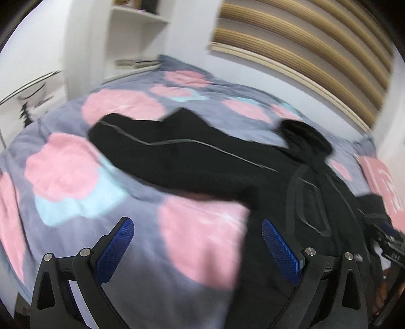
In the real scene, the quilt at (137, 195) and the hood at (303, 139) are separated by 23.5 inches, point to point.
A straight line from pixel (103, 262) to the jacket at (192, 162) would be 9.3 inches long.
From the lens, the hood at (303, 139) is about 20.0 inches away.
The jacket at (192, 162) sits 11.2 inches from the camera.
From the camera's viewpoint, the closer of the sleeve at (141, 137) and the quilt at (137, 195) is the quilt.
